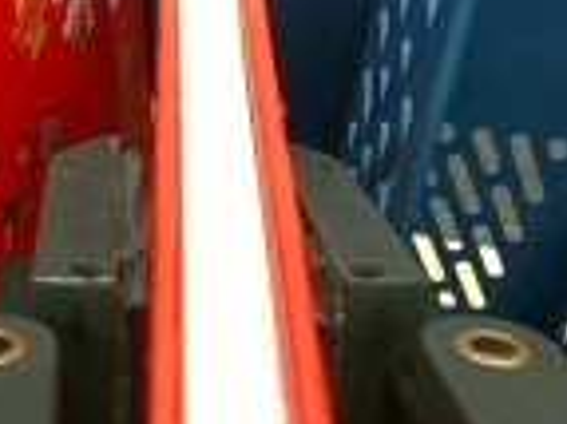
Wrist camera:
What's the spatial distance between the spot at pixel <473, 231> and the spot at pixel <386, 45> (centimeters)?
12.0 cm

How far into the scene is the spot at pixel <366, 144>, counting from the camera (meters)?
0.204 m

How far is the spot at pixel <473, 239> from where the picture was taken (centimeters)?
29.8 cm

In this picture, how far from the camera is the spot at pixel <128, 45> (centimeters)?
21.3 cm

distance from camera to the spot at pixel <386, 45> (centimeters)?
19.4 cm

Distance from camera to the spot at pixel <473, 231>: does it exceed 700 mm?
no

